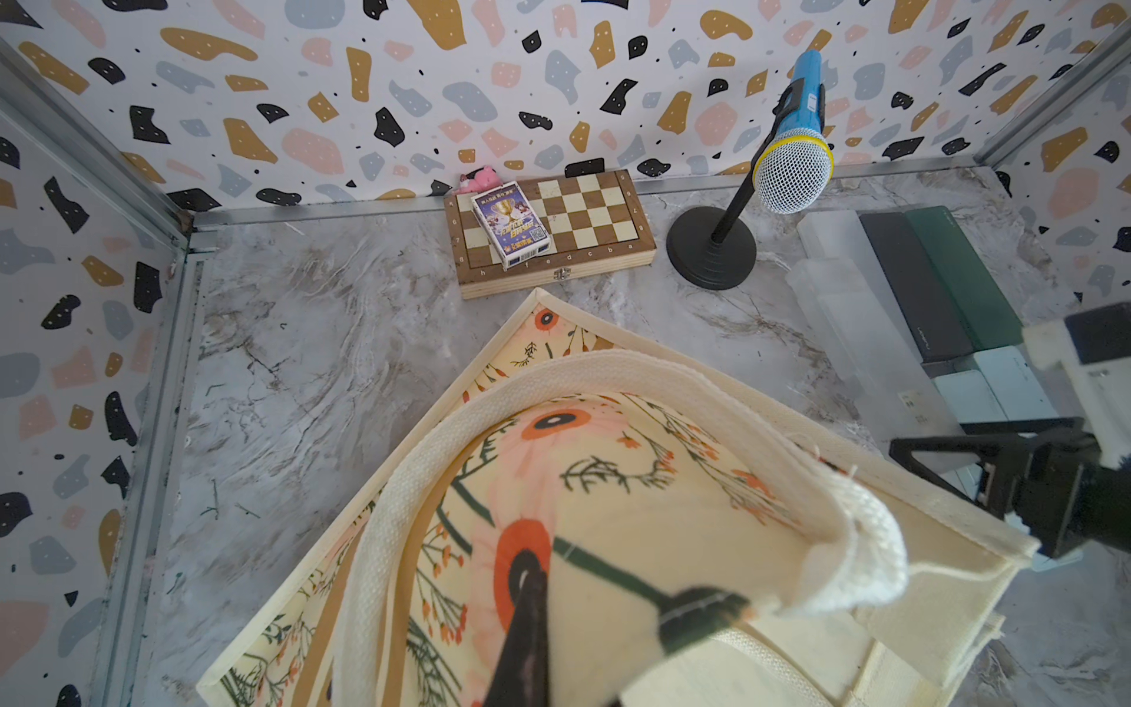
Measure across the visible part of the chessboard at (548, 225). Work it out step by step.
True span: about 13.0 cm
Opposite edges: (539, 179), (559, 280)
Span in the image = sqrt((559 - 539)^2 + (280 - 179)^2) = 103 px
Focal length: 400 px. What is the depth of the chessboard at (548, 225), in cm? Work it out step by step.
Distance = focal length * true span / span in the image = 400 * 13.0 / 103 = 50.5 cm
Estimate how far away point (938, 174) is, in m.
0.603
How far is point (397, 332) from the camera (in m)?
0.444
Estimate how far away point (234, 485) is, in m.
0.379
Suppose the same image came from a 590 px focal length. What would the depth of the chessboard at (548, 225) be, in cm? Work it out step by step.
Distance = focal length * true span / span in the image = 590 * 13.0 / 103 = 74.5 cm
